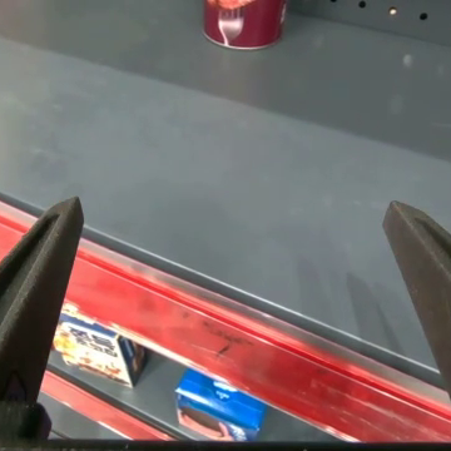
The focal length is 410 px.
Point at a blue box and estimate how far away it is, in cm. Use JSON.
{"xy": [222, 412], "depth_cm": 40.9}
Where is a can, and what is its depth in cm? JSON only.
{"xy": [243, 23], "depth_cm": 31.3}
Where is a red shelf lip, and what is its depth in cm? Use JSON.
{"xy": [350, 395], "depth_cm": 18.1}
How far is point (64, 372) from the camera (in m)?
0.544
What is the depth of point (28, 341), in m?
0.084
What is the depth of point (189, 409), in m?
0.441
